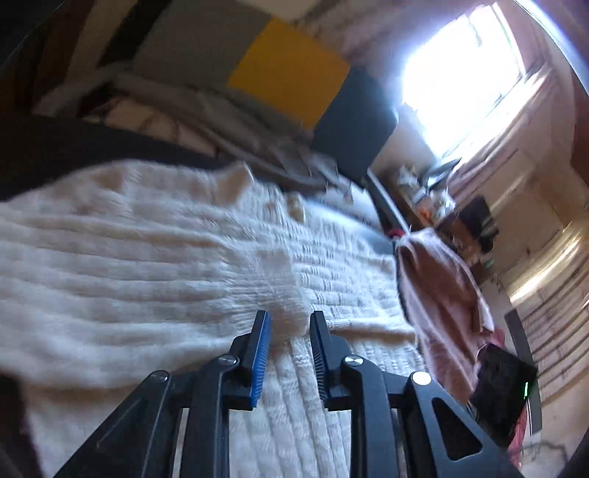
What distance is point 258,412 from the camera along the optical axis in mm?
136

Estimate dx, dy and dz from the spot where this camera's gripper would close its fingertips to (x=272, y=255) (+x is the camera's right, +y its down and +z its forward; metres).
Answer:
(-0.018, -0.034, 0.109)

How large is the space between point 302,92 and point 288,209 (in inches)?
25.70

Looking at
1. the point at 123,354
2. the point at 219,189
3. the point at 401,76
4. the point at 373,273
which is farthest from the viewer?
the point at 401,76

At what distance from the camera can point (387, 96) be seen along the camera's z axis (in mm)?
754

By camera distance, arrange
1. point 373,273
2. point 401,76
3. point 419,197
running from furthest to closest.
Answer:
point 419,197
point 401,76
point 373,273

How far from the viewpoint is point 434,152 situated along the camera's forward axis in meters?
1.259

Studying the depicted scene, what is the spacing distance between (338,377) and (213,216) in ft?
0.639

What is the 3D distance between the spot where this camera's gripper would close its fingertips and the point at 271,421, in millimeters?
90

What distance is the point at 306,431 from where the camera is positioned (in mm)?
140

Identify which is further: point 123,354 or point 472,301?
point 472,301

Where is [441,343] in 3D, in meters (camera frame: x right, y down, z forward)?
(0.285, 0.167, 0.335)

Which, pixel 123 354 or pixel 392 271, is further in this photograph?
pixel 392 271

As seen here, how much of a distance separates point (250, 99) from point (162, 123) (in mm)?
315

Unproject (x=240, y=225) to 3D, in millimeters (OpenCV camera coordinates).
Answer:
(-53, -31, 236)

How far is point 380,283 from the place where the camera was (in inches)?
13.06

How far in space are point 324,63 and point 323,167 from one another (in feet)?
1.435

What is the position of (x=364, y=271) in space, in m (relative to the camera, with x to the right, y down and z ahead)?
(0.113, 0.025, 0.330)

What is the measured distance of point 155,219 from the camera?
0.606 feet

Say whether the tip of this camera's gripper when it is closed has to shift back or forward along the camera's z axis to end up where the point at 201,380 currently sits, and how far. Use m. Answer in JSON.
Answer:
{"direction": "back", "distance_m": 0.066}

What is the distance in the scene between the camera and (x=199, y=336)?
0.487ft

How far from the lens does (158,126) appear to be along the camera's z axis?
16.58 inches

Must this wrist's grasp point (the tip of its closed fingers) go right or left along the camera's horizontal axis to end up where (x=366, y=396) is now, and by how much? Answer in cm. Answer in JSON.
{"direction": "right", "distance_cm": 2.4}

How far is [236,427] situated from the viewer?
0.120 metres

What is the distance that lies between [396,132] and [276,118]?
853 millimetres

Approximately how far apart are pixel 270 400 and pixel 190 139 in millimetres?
569

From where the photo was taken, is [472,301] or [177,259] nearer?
[177,259]
